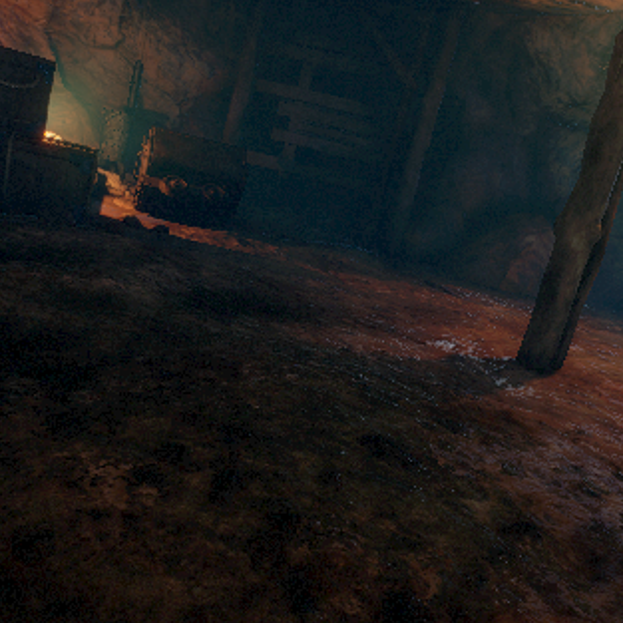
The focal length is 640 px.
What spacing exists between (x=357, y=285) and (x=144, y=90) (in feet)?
22.4

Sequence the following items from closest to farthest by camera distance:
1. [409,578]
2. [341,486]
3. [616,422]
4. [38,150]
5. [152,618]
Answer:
[152,618], [409,578], [341,486], [616,422], [38,150]

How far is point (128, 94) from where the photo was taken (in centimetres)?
1217

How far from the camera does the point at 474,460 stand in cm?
331

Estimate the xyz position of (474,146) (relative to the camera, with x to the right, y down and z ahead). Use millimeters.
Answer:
(3263, -3331, 12665)

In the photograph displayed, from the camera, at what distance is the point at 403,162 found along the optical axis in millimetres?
11355

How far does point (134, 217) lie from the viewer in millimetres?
8495

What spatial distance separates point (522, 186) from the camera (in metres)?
12.6

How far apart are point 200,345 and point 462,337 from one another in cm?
332

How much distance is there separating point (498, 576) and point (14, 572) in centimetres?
169

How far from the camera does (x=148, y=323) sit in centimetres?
453

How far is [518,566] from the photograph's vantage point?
2.54m

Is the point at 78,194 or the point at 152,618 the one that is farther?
the point at 78,194

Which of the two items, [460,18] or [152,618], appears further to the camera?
[460,18]

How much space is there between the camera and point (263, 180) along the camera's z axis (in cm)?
1365

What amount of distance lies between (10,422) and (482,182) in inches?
438

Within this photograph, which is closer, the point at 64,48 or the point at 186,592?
the point at 186,592

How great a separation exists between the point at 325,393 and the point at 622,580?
166 cm

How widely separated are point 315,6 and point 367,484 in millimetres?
11309

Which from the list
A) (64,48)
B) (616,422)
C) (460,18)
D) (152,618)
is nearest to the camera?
(152,618)

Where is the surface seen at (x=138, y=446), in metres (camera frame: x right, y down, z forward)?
(-0.70, 0.54, 2.59)

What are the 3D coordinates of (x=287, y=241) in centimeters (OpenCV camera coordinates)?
(-37, -107, 965)

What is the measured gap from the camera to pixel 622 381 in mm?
6346
